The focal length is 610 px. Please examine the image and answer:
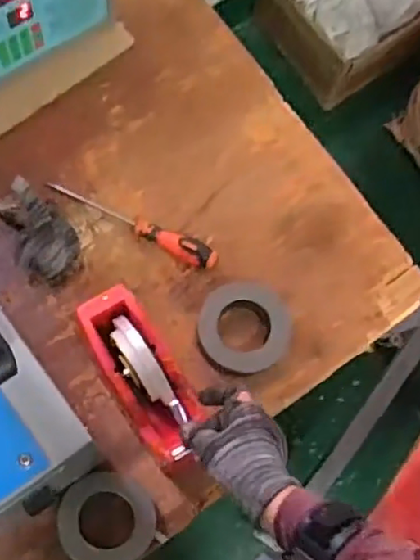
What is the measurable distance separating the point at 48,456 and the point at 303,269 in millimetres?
395

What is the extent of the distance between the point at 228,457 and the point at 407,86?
1226 mm

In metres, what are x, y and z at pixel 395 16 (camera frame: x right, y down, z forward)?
(0.393, -0.545, 1.484)

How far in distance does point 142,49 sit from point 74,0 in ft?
0.343

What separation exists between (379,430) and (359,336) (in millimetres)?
671

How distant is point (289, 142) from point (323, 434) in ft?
2.416

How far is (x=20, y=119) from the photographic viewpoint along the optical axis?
0.774 m

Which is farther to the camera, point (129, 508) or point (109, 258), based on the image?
point (109, 258)

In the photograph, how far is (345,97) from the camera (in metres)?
1.536

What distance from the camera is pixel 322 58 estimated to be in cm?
152.3

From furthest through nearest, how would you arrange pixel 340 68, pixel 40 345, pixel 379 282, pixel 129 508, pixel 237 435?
pixel 340 68 → pixel 379 282 → pixel 40 345 → pixel 129 508 → pixel 237 435

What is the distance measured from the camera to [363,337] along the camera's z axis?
74.3 cm

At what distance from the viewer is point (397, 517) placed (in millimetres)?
629

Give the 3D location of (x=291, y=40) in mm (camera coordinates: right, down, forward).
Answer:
(177, -524, 1536)

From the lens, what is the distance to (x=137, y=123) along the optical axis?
80.0 cm

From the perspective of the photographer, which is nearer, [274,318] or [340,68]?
[274,318]

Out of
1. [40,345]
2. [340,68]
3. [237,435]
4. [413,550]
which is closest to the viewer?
[413,550]

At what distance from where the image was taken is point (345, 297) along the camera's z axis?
75.9cm

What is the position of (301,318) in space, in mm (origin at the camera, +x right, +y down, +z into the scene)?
(108, 49, 736)

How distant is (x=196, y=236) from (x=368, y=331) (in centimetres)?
23.5

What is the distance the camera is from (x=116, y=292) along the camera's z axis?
2.077ft

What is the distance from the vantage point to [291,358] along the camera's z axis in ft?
2.373

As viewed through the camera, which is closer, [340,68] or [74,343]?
[74,343]
